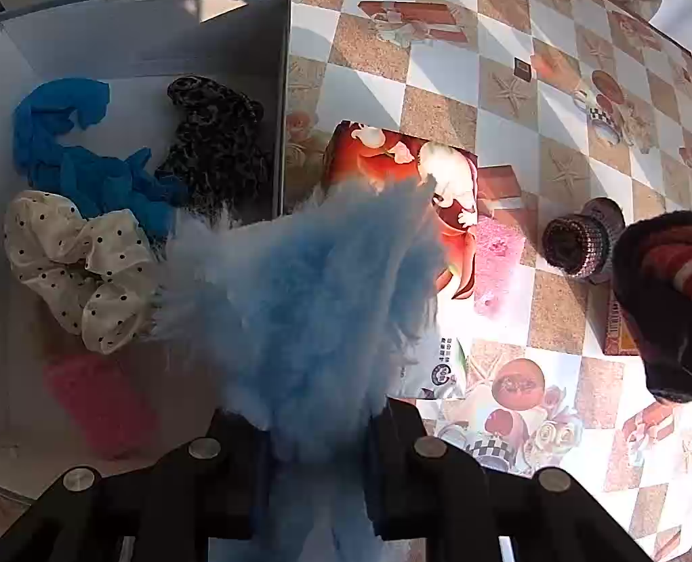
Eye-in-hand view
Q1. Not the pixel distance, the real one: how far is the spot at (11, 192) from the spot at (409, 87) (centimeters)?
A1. Around 31.8 cm, point to point.

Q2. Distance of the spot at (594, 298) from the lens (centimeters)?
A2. Maybe 32.3 cm.

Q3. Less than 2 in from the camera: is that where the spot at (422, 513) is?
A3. No

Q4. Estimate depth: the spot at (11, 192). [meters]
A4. The camera is 0.225 m from the spot at (11, 192).

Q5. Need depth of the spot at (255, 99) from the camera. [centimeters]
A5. Looks like 27.8 cm.

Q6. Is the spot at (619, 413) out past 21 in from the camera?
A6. No

